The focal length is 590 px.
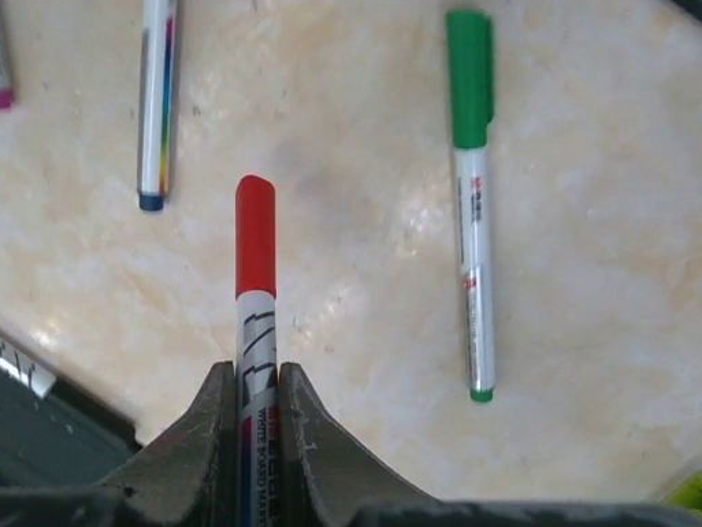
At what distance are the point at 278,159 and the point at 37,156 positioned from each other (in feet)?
0.29

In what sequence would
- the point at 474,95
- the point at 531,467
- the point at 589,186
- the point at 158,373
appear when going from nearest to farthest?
the point at 474,95, the point at 589,186, the point at 158,373, the point at 531,467

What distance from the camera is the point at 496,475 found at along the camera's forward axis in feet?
0.86

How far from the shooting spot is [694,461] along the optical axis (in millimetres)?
261

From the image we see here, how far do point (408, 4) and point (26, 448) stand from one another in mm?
239

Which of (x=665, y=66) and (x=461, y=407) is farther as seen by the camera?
(x=461, y=407)

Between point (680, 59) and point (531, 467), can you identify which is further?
point (531, 467)

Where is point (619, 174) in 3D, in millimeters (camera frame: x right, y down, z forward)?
(89, -30, 213)

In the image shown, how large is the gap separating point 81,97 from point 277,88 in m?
0.07

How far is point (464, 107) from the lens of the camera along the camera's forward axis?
193 mm

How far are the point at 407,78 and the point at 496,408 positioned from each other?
0.14 metres

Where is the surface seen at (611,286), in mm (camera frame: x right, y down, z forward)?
(94, 9, 229)

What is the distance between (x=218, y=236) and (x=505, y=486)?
0.546 feet

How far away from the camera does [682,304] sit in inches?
9.15

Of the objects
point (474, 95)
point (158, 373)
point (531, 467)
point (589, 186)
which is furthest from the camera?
point (531, 467)

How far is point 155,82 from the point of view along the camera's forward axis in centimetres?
18.7

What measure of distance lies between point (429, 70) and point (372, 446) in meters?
0.15

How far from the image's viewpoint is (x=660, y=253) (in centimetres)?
22.5

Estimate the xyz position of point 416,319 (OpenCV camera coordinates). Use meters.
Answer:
(0.024, 0.022, 0.232)

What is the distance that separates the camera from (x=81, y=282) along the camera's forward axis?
8.75 inches

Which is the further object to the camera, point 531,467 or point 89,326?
point 531,467

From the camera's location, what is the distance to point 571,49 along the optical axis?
0.20 metres

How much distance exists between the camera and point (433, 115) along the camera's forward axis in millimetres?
203
